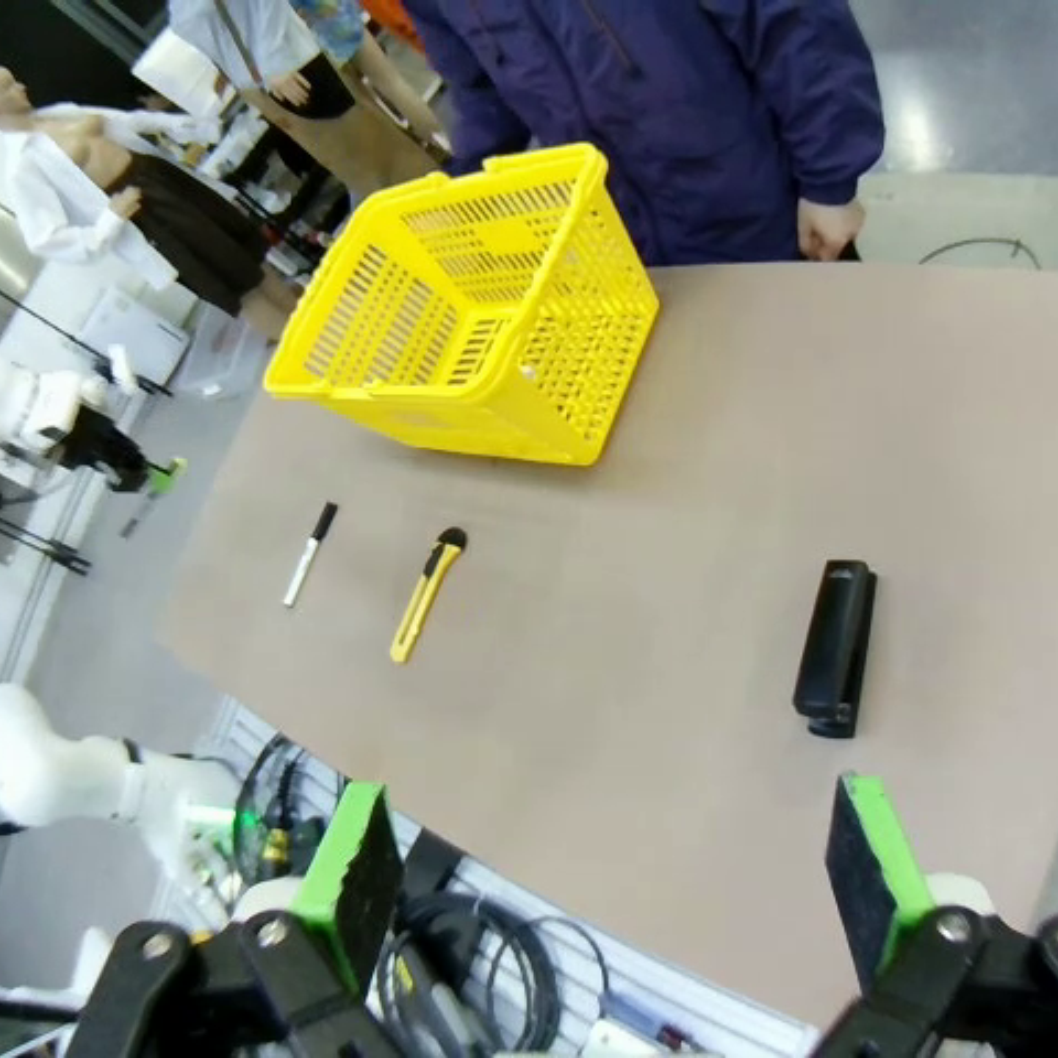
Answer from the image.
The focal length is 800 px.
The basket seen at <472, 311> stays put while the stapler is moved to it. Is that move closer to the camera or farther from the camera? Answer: Farther.
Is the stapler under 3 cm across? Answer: No.
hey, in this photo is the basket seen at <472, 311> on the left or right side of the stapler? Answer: Left.
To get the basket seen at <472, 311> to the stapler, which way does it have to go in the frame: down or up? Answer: Down.
